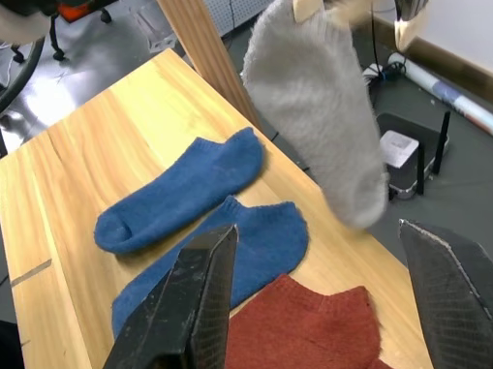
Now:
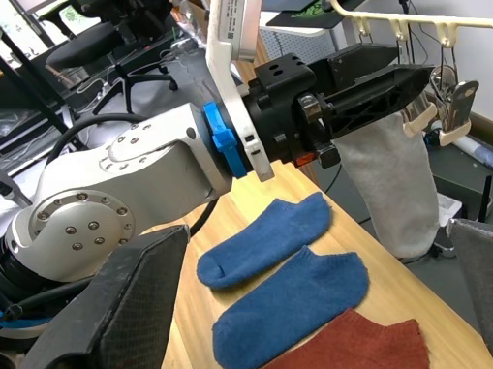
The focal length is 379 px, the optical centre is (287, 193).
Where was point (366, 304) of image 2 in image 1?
[304, 267]
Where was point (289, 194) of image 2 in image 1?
[214, 131]
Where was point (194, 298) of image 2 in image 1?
[94, 266]
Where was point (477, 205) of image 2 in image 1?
[434, 145]
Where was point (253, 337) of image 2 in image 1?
hidden
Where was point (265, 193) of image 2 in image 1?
[186, 131]
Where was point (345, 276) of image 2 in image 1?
[279, 233]
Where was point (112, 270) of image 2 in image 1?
on the gripper
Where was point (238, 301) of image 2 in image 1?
[147, 269]
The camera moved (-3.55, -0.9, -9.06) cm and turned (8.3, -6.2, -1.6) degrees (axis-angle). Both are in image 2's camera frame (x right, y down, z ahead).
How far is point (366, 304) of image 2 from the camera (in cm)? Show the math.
Same point in image 1: (304, 267)
Lens distortion: small
Corrected for the turn = (304, 267) rotated by (-8.3, 6.2, 1.6) degrees = (344, 328)
Parallax in y = 328 − 304 = 24 px
Pixels from centre = 328 − 193 = 135 px
Depth = (focal length × move down − pixels from centre × move ahead) / parallax = (379 × (-0.9) − 135 × (-9.06)) / 24 = (-341.1 − (-1223.1)) / 24 = 882 / 24 = 36.8 cm
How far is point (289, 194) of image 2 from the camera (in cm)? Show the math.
Same point in image 1: (214, 131)
Lens distortion: small
Corrected for the turn = (214, 131) rotated by (-8.3, 6.2, 1.6) degrees = (258, 186)
Parallax in x = 258 − 289 = -31 px
Pixels from centre = 258 − 287 = -29 px
Depth = (focal length × move right − pixels from centre × move ahead) / parallax = (379 × (-3.55) − (-29) × (-9.06)) / (-31) = (-1345.45 − 262.74) / (-31) = -1608.19 / (-31) = 51.9 cm
